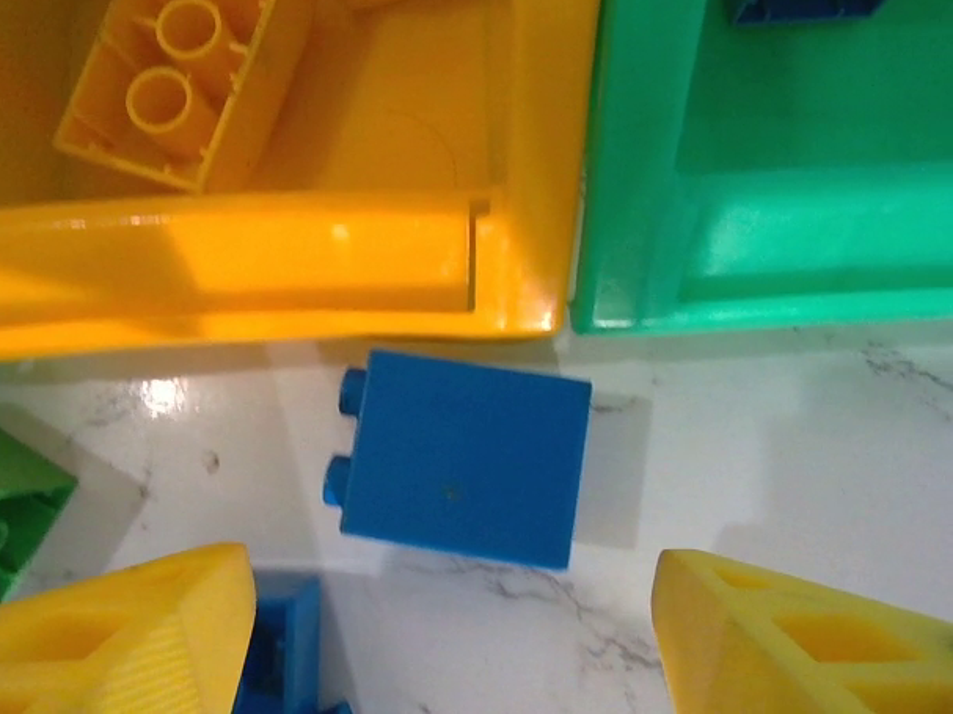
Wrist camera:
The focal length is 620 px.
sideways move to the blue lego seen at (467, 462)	right 2 mm
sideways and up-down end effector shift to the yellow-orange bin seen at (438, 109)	left 4 mm and up 61 mm
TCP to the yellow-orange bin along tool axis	80 mm
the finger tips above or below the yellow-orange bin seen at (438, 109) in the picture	below
